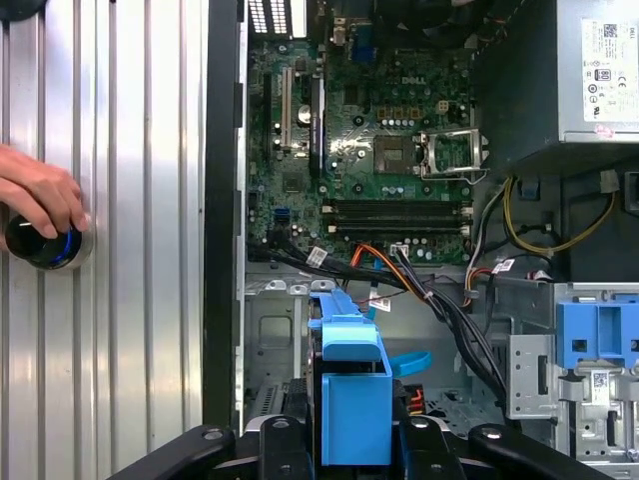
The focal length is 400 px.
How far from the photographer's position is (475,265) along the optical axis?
42.2cm

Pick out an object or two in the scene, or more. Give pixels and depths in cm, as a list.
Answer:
- round knob (45, 248): 39.1 cm
- blue carrier (350, 385): 11.5 cm

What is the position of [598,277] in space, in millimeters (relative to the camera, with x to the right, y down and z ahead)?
(272, 32, 380)

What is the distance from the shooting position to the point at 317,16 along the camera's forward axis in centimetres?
39.2

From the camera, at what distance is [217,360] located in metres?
0.267

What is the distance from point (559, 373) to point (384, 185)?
0.239 meters

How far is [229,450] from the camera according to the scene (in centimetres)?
10.4

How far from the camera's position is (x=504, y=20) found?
363 mm

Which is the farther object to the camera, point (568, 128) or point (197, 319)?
point (197, 319)

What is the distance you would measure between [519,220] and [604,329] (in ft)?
0.609

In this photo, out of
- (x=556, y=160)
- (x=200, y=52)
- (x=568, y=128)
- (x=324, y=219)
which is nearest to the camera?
(x=568, y=128)

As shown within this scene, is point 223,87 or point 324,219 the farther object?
point 324,219

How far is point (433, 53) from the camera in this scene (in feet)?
1.435

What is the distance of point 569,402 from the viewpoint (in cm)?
28.6

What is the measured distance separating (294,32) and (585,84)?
0.924 ft

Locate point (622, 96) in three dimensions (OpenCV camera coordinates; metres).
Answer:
(0.230, -0.111, 0.295)

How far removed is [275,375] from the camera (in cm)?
43.6

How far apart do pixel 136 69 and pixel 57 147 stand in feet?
0.413
